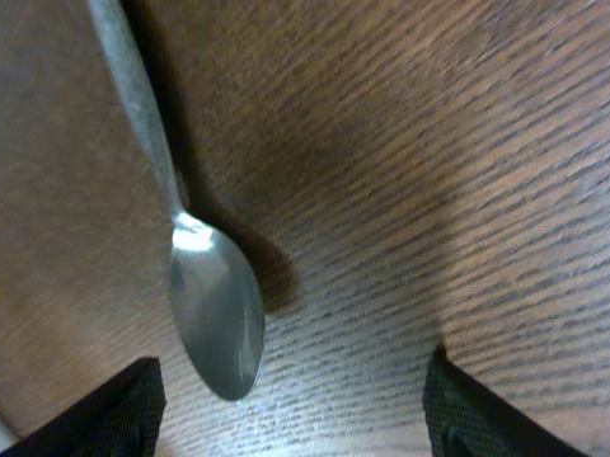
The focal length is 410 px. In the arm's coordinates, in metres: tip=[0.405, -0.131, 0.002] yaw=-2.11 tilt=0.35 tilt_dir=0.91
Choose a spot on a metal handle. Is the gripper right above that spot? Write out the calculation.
Metal handle: at (111, 24)
Going straight down, the gripper lands at: (307, 344)
Error right in the image ≈ -0.047 m
Error up in the image ≈ 0.075 m
Image right, in the arm's axes = (cos(yaw), sin(yaw)) = (cos(-2.11), sin(-2.11)) = (-0.513, -0.858)
Image up, in the arm's axes = (-sin(yaw), cos(yaw)) = (0.858, -0.513)
Move = error right · image right + error up · image up = -0.047 · (-0.513, -0.858) + 0.075 · (0.858, -0.513) = (0.088, 0.002) m
Goal = tip + move = (0.405, -0.131) + (0.088, 0.002) = (0.493, -0.129) m
Length of the move = √(0.088² + 0.002²) = 0.088 m
Lined up (within 0.02 m)? 0.088 ≥ 0.02, so no
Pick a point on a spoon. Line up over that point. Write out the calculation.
Spoon: at (215, 302)
Going straight down, the gripper lands at: (307, 344)
Error right in the image ≈ -0.025 m
Error up in the image ≈ 0.010 m
Image right, in the arm's axes = (cos(yaw), sin(yaw)) = (cos(-2.11), sin(-2.11)) = (-0.513, -0.858)
Image up, in the arm's axes = (-sin(yaw), cos(yaw)) = (0.858, -0.513)
Move = error right · image right + error up · image up = -0.025 · (-0.513, -0.858) + 0.010 · (0.858, -0.513) = (0.021, 0.016) m
Goal = tip + move = (0.405, -0.131) + (0.021, 0.016) = (0.426, -0.115) m
Length of the move = √(0.021² + 0.016²) = 0.026 m
Lined up to begin with (within 0.02 m)? 0.026 ≥ 0.02, so no
